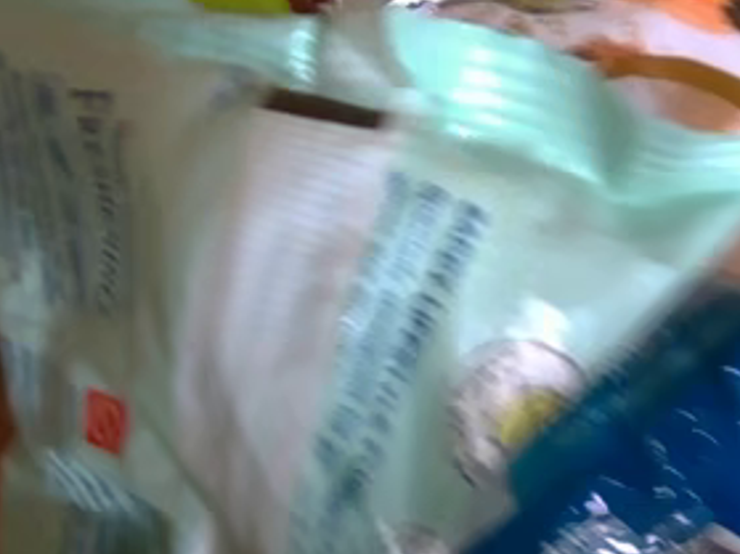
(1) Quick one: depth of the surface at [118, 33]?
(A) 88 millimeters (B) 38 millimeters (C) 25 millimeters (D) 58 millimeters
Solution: A
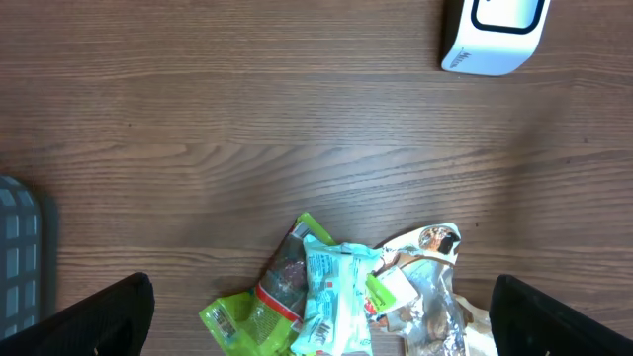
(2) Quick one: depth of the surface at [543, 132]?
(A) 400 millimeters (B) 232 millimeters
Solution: A
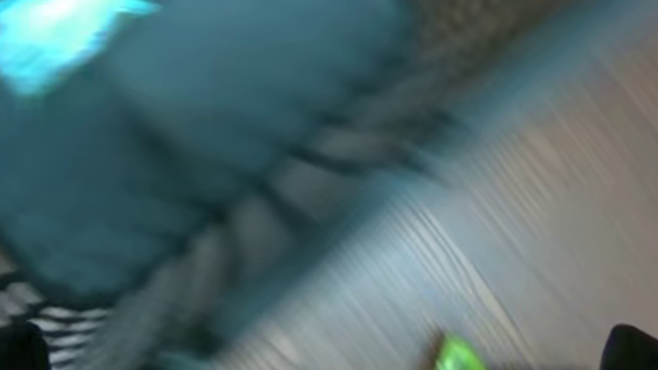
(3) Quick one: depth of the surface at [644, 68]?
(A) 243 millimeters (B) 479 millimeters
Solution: B
